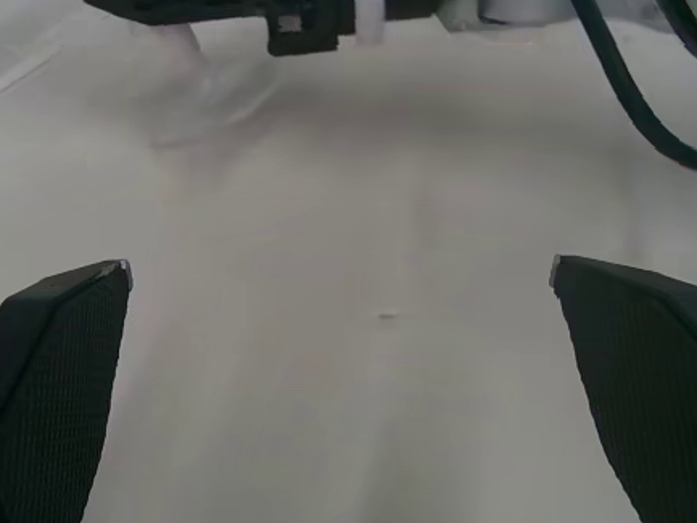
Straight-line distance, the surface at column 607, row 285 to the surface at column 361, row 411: 11 cm.
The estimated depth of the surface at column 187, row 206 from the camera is 24 cm.
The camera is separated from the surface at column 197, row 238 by 23 cm.
